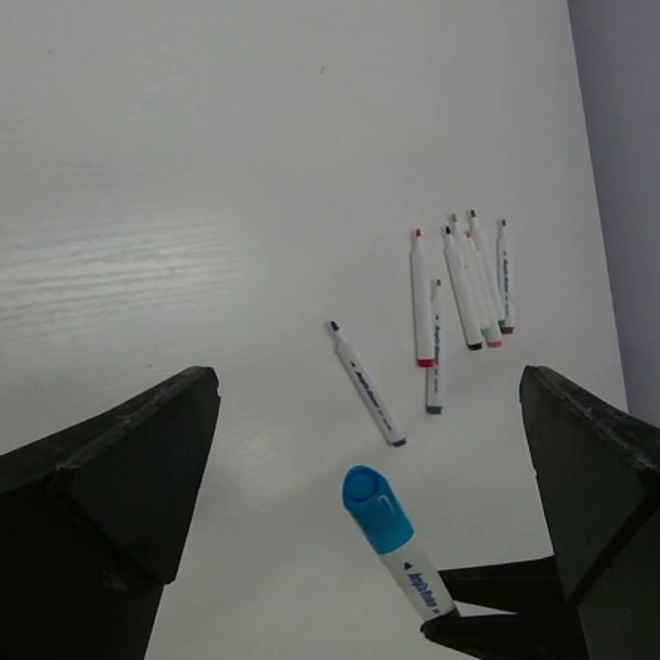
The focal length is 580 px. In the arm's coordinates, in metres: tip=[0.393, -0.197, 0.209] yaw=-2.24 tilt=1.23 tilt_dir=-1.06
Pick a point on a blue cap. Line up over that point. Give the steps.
Blue cap: pixel (372, 503)
Going straight down, the gripper lands at: (88, 393)
Error right in the picture ≈ 0.007 m
Error up in the picture ≈ -0.033 m
Picture right, in the arm's axes = (cos(yaw), sin(yaw)) = (cos(-2.24), sin(-2.24)) = (-0.620, -0.784)
Picture up, in the arm's axes = (-sin(yaw), cos(yaw)) = (0.784, -0.620)
Move = error right * picture right + error up * picture up = 0.007 * (-0.620, -0.784) + (-0.033) * (0.784, -0.620) = (-0.030, 0.015) m
Goal = tip + move = (0.393, -0.197) + (-0.030, 0.015) = (0.363, -0.182) m
Distance to move = sqrt((-0.030)^2 + 0.015^2) = 0.034 m
Lined up to begin with (within 0.02 m)? 0.034 >= 0.02, so no
